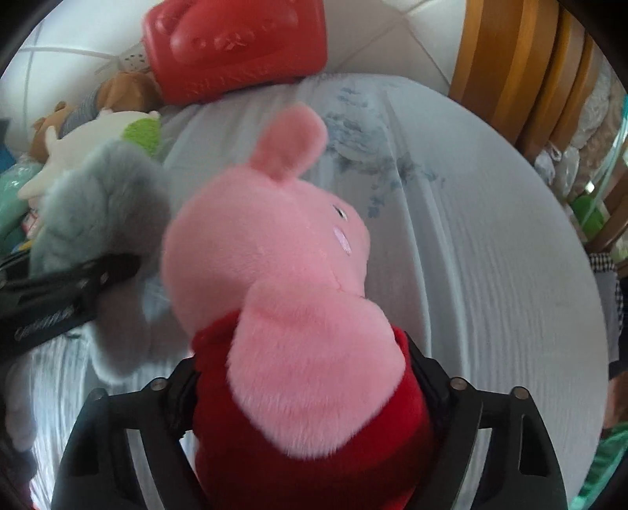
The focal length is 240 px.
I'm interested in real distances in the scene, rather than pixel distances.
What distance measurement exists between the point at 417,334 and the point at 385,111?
0.952 feet

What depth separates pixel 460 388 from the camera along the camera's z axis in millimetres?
64

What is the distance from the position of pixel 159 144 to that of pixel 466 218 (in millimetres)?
377

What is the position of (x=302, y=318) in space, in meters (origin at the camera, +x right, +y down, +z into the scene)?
(-0.002, 0.014, 0.068)

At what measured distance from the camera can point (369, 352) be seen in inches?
2.59

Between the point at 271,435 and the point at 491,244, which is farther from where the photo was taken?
the point at 491,244

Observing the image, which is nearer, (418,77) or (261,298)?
(261,298)

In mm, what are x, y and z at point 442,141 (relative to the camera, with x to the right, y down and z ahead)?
(166, -158, 240)

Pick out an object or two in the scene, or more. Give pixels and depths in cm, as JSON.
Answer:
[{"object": "red dress", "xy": [219, 399], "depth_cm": 6.4}]

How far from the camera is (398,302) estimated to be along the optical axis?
16.1 centimetres

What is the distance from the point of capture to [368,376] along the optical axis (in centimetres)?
6.3

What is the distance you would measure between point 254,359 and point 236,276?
0.032m

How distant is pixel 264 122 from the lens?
0.278 metres

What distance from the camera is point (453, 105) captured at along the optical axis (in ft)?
0.948

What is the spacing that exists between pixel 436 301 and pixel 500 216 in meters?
0.130

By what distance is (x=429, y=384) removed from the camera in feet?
0.232

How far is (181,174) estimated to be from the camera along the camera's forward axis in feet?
0.811

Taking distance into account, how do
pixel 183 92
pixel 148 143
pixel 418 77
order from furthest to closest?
1. pixel 418 77
2. pixel 183 92
3. pixel 148 143
